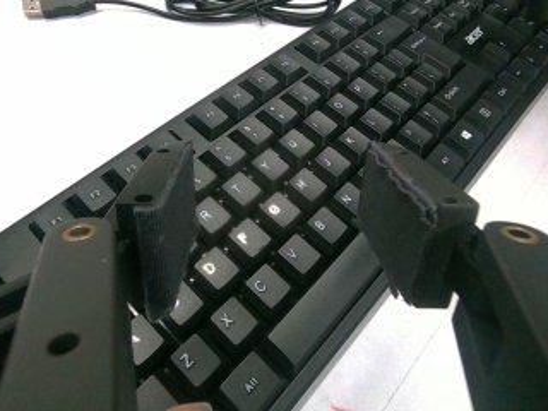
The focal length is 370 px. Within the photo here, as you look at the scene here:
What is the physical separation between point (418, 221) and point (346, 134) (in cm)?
10.9

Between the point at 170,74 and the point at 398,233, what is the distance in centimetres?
18.3

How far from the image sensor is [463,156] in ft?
0.64

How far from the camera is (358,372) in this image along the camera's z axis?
0.494ft

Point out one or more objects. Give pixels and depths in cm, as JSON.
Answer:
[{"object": "letter keys", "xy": [268, 213], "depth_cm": 15.9}]

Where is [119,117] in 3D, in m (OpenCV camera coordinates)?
(-0.086, -0.049, 0.202)

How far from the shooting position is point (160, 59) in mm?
232

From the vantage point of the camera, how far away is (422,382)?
15.2 cm

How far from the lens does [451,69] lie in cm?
22.5

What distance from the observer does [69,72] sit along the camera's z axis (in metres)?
0.22

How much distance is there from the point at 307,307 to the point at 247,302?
2.3 centimetres

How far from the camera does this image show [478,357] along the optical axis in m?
0.07

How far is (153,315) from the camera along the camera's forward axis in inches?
3.37

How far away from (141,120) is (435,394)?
0.19 metres

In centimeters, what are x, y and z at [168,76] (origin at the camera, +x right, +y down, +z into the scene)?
(-6.5, -7.9, 22.4)

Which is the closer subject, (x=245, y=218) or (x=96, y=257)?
(x=96, y=257)

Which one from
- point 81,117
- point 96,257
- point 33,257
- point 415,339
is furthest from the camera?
point 81,117

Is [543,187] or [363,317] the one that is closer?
[363,317]
